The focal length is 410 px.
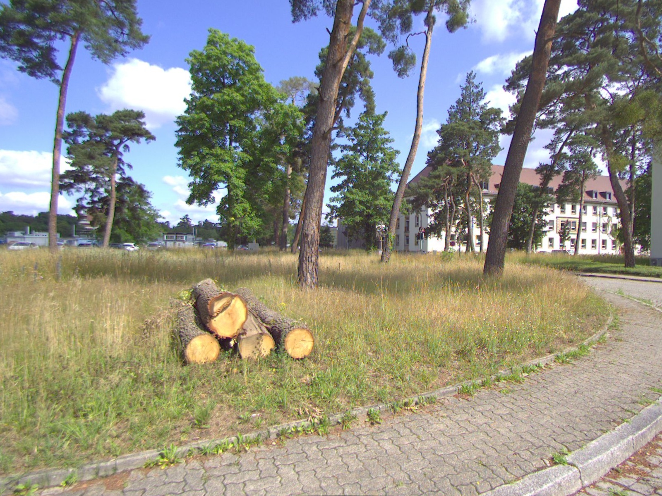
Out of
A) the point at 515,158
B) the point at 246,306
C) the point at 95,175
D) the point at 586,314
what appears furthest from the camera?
the point at 95,175

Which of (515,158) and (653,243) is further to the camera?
(653,243)

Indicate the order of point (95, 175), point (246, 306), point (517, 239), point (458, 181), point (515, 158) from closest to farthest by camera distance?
point (246, 306) → point (515, 158) → point (95, 175) → point (458, 181) → point (517, 239)

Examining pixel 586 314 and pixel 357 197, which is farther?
pixel 357 197

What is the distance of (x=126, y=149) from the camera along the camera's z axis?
41.2m

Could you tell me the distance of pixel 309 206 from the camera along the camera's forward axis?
30.5 ft

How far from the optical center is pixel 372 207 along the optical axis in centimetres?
3538

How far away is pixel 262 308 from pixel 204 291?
2.93 ft

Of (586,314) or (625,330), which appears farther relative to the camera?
(586,314)

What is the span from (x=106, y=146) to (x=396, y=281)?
3595 cm

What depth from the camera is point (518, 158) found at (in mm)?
12121

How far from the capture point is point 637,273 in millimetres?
23576

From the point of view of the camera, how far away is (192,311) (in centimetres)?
510

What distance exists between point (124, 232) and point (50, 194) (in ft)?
107

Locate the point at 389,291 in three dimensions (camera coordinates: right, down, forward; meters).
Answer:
(1.22, 0.88, 8.47)

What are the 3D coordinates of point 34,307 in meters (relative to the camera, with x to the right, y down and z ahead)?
(-3.47, 0.67, 4.91)

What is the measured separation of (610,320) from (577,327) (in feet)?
5.95

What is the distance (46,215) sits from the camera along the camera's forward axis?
27228 millimetres

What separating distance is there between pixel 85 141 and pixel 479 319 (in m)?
40.9

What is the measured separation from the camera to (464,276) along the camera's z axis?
1138 centimetres

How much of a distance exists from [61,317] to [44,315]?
1.35 ft

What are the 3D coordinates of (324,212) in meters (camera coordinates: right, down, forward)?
(-0.59, -3.29, 39.58)

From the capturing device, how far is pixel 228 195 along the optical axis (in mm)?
35090
